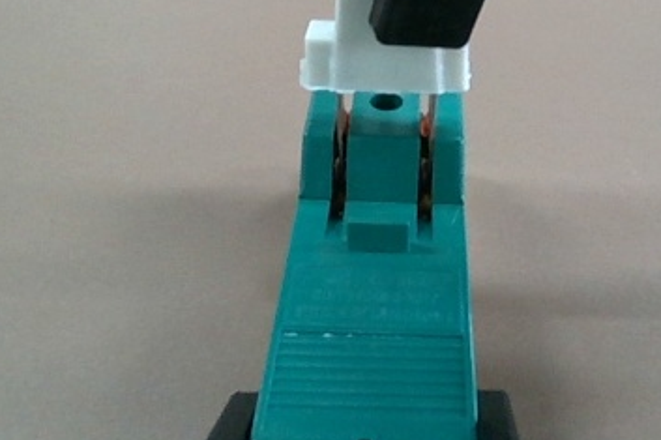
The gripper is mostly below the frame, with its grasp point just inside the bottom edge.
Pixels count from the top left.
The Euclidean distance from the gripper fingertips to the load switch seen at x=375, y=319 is 1.2 inches.
